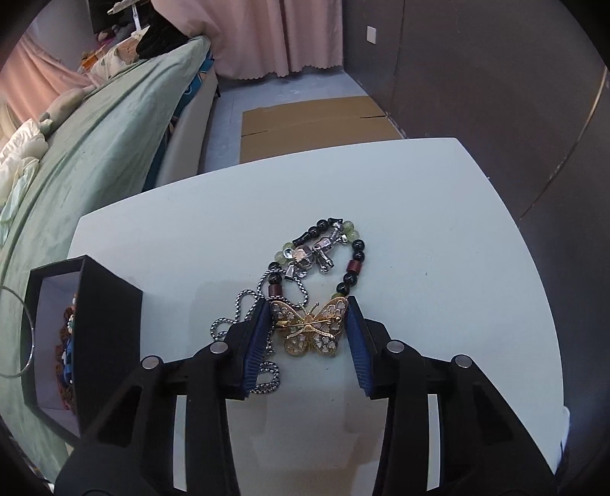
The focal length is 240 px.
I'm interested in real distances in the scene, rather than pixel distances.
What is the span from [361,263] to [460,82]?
692 millimetres

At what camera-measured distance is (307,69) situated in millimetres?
1279

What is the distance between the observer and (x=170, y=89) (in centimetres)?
49.3

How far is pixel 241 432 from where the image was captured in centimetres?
9.5

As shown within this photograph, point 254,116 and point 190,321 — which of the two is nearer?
point 190,321

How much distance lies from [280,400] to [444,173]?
20.7 centimetres

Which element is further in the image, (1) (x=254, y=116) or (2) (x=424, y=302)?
(1) (x=254, y=116)

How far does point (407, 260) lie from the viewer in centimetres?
13.8

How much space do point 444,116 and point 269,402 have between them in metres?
0.826

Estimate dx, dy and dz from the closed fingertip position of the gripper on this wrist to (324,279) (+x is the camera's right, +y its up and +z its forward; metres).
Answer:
(0.010, 0.016, 0.008)

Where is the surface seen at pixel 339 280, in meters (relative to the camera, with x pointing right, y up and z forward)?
(0.020, -0.021, 0.136)

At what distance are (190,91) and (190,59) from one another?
0.171 metres

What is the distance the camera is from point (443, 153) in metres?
0.180

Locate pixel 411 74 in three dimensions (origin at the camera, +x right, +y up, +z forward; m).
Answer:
(0.398, 0.637, 0.642)

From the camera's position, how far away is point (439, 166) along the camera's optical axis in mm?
172

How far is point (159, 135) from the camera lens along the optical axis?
44.5 centimetres

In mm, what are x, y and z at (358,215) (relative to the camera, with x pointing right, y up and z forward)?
(36, 20, 156)

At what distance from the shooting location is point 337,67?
1.261 metres

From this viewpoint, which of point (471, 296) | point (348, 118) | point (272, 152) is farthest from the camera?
point (348, 118)

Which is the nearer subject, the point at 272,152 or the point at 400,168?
the point at 400,168

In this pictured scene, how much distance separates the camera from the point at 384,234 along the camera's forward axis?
147 millimetres

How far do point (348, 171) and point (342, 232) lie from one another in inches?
2.37

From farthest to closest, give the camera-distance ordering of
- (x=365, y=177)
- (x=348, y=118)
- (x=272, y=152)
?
(x=348, y=118)
(x=272, y=152)
(x=365, y=177)

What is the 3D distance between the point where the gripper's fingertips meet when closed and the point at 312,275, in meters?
0.021

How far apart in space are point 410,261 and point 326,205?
69 millimetres

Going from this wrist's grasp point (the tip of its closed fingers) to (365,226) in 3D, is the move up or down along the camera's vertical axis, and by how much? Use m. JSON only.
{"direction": "up", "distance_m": 0.049}

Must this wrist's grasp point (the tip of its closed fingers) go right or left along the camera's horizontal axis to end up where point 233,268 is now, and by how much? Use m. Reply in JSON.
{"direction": "left", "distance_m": 0.047}
